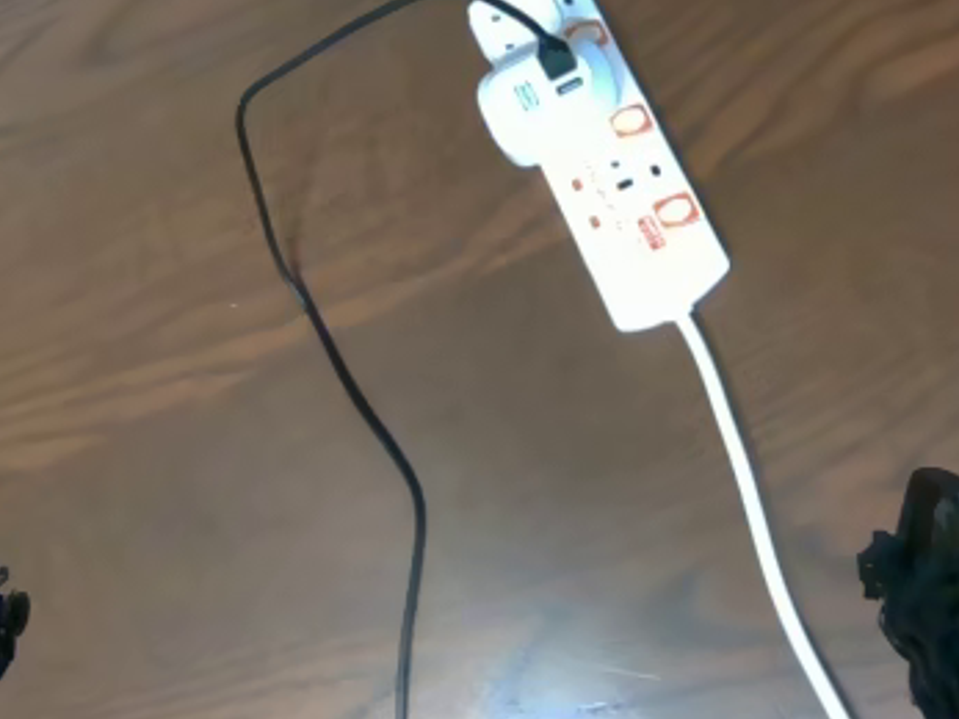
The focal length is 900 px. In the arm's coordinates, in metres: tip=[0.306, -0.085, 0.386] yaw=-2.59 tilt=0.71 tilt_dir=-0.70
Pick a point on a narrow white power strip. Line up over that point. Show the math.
Narrow white power strip: at (573, 120)
Where the gripper would land: (610, 483)
Error right in the picture ≈ -0.007 m
Error up in the picture ≈ 0.181 m
Picture right, in the arm's axes = (cos(yaw), sin(yaw)) = (cos(-2.59), sin(-2.59)) = (-0.852, -0.524)
Picture up, in the arm's axes = (-sin(yaw), cos(yaw)) = (0.524, -0.852)
Move = error right · picture right + error up · picture up = -0.007 · (-0.852, -0.524) + 0.181 · (0.524, -0.852) = (0.101, -0.151) m
New position = tip + move = (0.306, -0.085) + (0.101, -0.151) = (0.407, -0.236) m
Length of the move = √(0.101² + (-0.151)²) = 0.182 m
Lined up before moving (within 0.02 m)? 0.182 ≥ 0.02, so no
